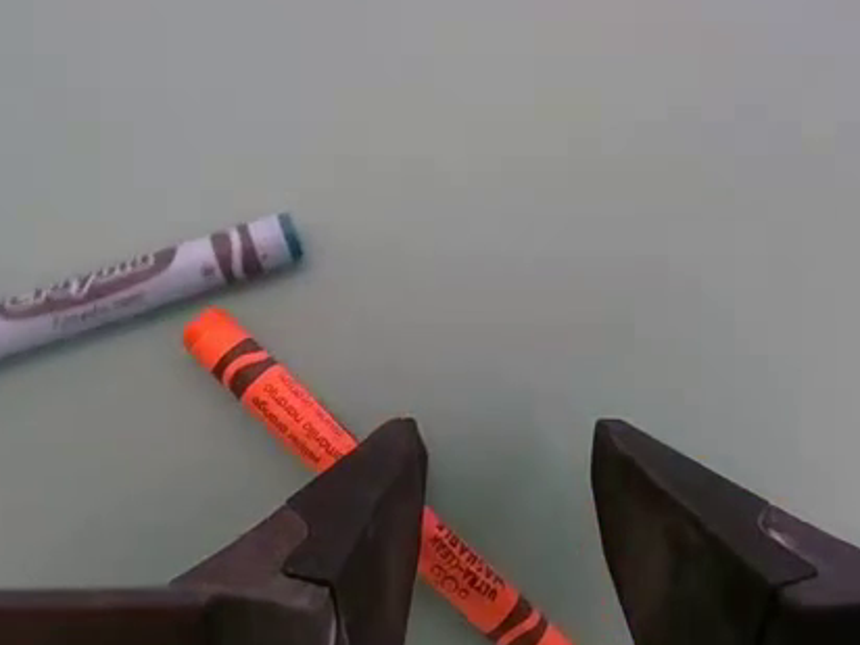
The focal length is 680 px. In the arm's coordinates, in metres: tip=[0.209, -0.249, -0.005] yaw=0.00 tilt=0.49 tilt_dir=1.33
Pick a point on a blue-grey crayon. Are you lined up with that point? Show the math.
Blue-grey crayon: at (32, 314)
Where the gripper would land: (501, 453)
Gap right in the picture: about -0.078 m
Gap up in the picture: about 0.023 m
Picture right, in the arm's axes = (cos(yaw), sin(yaw)) = (cos(0.00), sin(0.00)) = (1.000, 0.000)
Picture up, in the arm's axes = (-sin(yaw), cos(yaw)) = (0.000, 1.000)
Move = gap right * picture right + gap up * picture up = -0.078 * (1.000, 0.000) + 0.023 * (0.000, 1.000) = (-0.078, 0.023) m
Goal = tip + move = (0.209, -0.249) + (-0.078, 0.023) = (0.131, -0.226) m
Distance to move = sqrt((-0.078)^2 + 0.023^2) = 0.081 m
Lined up (within 0.02 m)? 0.081 >= 0.02, so no
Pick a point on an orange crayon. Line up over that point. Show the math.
Orange crayon: at (289, 410)
Where the gripper would land: (501, 453)
Gap right in the picture: about -0.034 m
Gap up in the picture: about 0.007 m
Picture right, in the arm's axes = (cos(yaw), sin(yaw)) = (cos(0.00), sin(0.00)) = (1.000, 0.000)
Picture up, in the arm's axes = (-sin(yaw), cos(yaw)) = (0.000, 1.000)
Move = gap right * picture right + gap up * picture up = -0.034 * (1.000, 0.000) + 0.007 * (0.000, 1.000) = (-0.034, 0.007) m
Goal = tip + move = (0.209, -0.249) + (-0.034, 0.007) = (0.175, -0.242) m
Distance to move = sqrt((-0.034)^2 + 0.007^2) = 0.035 m
Lined up already (within 0.02 m)? 0.035 >= 0.02, so no
